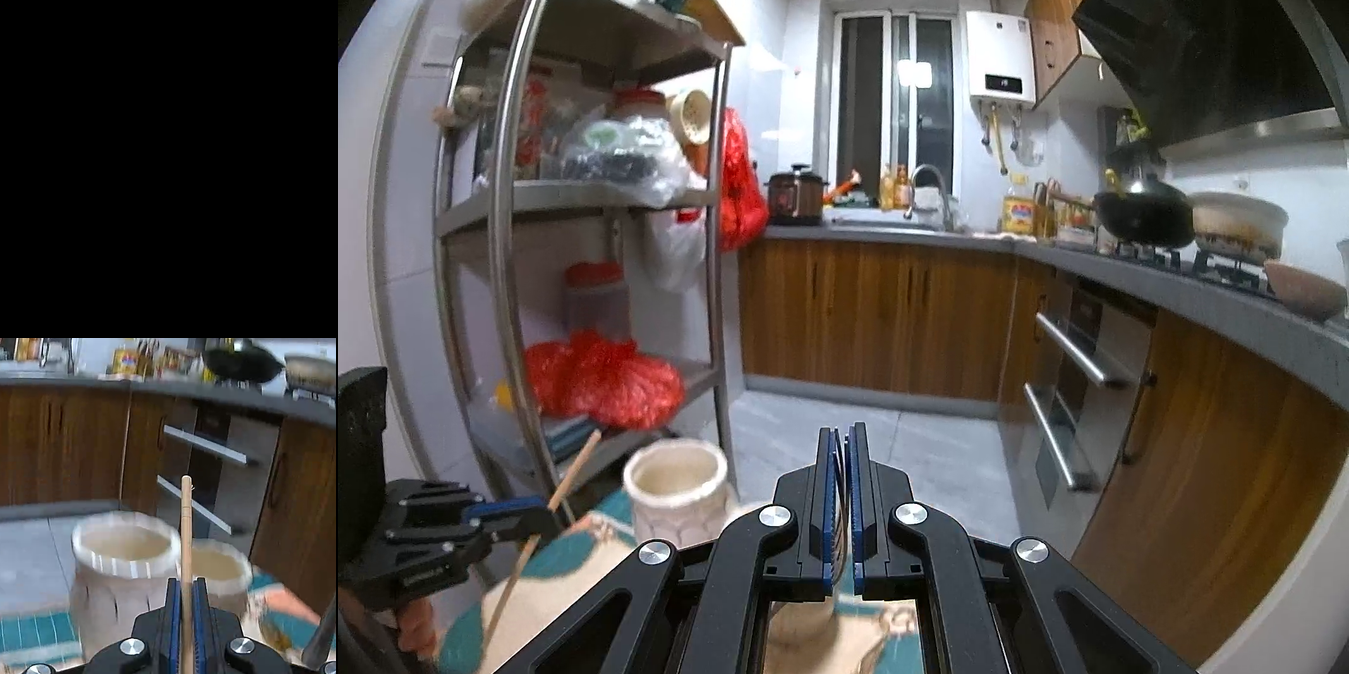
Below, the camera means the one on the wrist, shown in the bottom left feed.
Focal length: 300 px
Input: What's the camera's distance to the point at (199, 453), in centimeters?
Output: roughly 101.9 centimeters
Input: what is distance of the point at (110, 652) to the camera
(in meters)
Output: roughly 0.074 meters
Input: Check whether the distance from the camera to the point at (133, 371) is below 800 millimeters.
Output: no
